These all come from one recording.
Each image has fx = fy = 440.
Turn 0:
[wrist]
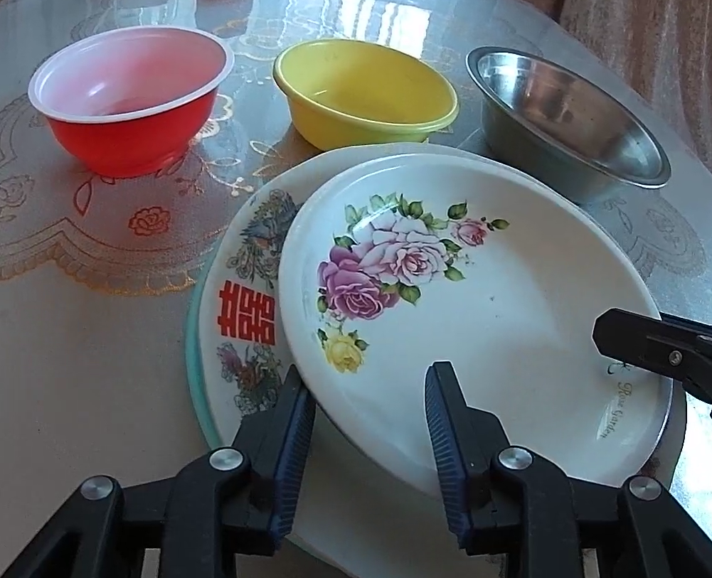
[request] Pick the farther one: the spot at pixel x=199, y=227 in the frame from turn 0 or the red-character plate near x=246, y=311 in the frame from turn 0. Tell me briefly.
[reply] Probably the spot at pixel x=199, y=227 in the frame from turn 0.
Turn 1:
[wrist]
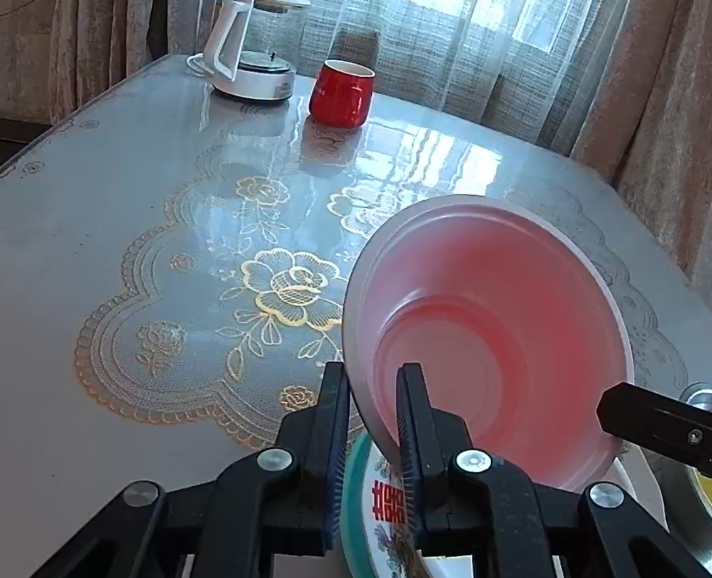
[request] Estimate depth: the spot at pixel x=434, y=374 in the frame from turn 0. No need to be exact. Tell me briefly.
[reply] The depth is 11 centimeters.
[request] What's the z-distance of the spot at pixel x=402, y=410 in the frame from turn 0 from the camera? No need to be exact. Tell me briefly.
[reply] That's 13 centimeters.
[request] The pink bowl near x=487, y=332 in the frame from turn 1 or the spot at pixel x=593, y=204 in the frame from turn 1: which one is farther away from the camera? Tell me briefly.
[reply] The spot at pixel x=593, y=204 in the frame from turn 1 is further away.
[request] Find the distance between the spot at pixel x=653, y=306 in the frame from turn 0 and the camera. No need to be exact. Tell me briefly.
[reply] Around 15 centimeters.
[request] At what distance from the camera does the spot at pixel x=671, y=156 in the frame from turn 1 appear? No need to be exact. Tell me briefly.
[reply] The spot at pixel x=671, y=156 in the frame from turn 1 sits about 81 centimeters away.
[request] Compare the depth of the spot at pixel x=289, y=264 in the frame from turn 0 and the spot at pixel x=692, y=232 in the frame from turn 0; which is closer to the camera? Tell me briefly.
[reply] The spot at pixel x=289, y=264 in the frame from turn 0 is closer to the camera.
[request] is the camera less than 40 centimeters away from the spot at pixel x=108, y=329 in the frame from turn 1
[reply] yes
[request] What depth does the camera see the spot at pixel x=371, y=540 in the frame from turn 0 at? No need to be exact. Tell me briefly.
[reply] Somewhere near 10 centimeters.
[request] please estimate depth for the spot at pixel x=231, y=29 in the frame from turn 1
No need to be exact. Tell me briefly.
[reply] Around 51 centimeters.
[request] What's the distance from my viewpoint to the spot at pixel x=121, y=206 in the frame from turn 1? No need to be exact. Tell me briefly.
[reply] 34 centimeters, roughly.
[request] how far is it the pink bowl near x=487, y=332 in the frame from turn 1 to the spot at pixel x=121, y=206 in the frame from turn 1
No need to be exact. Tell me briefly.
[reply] Roughly 32 centimeters in a straight line.
